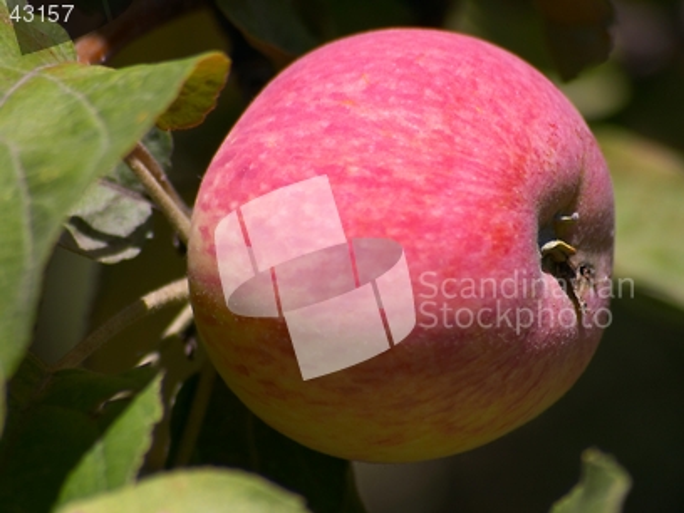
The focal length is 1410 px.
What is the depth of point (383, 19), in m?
0.33
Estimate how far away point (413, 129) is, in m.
0.22
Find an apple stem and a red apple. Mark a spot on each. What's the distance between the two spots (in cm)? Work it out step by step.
Apple stem: at (124, 322), depth: about 23.2 cm
Red apple: at (448, 223), depth: about 21.4 cm
Difference in the image plane: about 5.5 cm
Depth difference = 23.2 - 21.4 = 1.8 cm
Distance = sqrt(difference in the image plane^2 + depth difference^2) = sqrt(5.5^2 + 1.8^2) = 5.8 cm
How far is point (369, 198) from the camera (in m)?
0.21
